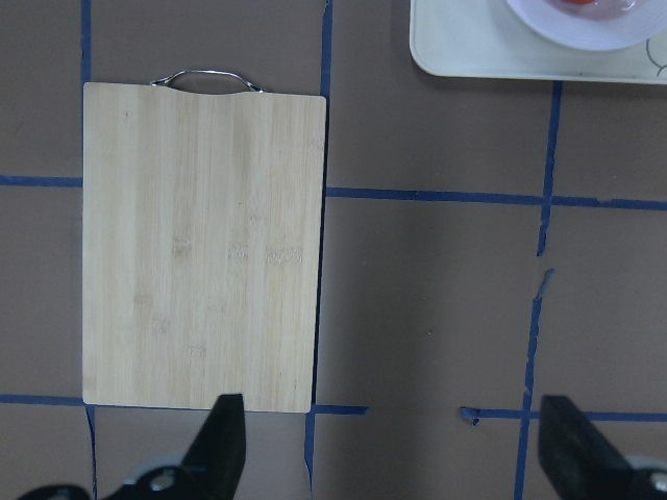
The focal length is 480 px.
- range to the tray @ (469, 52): 487 mm
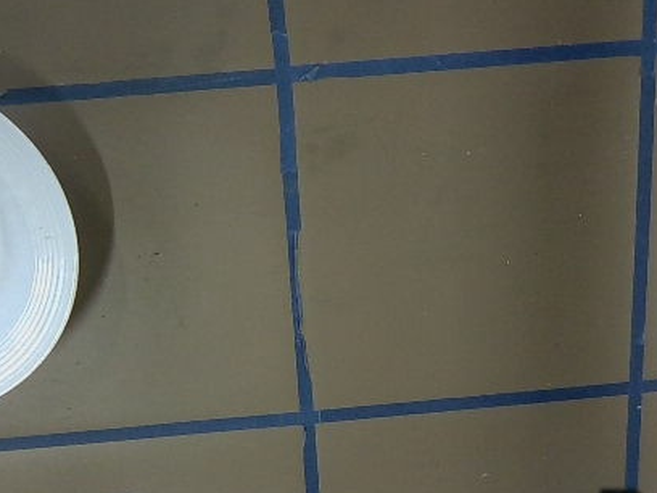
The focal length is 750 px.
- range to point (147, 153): 482 mm
